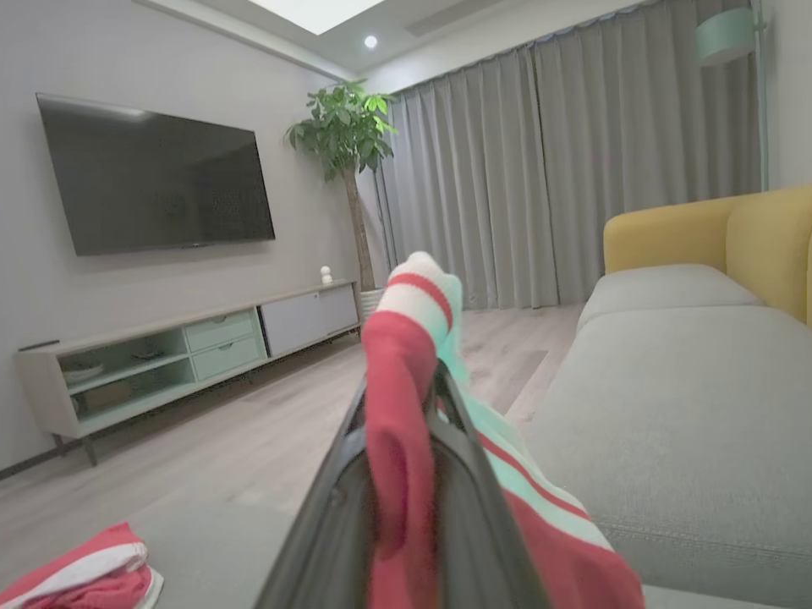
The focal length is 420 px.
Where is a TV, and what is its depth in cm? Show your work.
Location: (159, 174)
Edges: (151, 112), (162, 248)
Size in the image = √((162 − 151)² + (248 − 112)²) = 136 px
True size ≈ 72.2 cm
Depth = focal length × true size / size in the image = 420 × 72.2 / 136 = 223.0 cm
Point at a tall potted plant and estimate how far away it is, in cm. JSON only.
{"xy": [343, 132], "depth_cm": 314.5}
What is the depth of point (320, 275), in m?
3.352
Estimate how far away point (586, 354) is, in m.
0.989
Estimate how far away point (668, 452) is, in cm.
53.5
